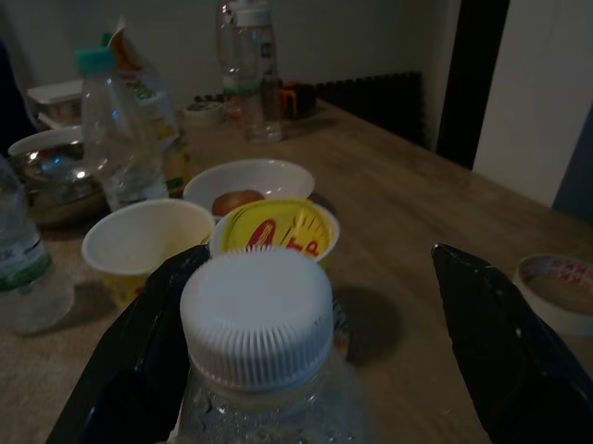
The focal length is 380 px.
Prompt: which of the paper cup near 148,245 and the white ribbed cap near 257,310 does the camera see from farther away
Response: the paper cup

Prompt: how far is it the white ribbed cap near 257,310 to the paper cup near 148,245
Response: 10.4 in

Prompt: Measure the straight-line distance from point 132,413 to point 510,314.
Response: 2.9 in

Prompt: Which is the more faraway one, point 461,241 or point 395,344?
Response: point 461,241

Prompt: Which is the more faraway one, point 114,58 or point 132,413?
Response: point 114,58

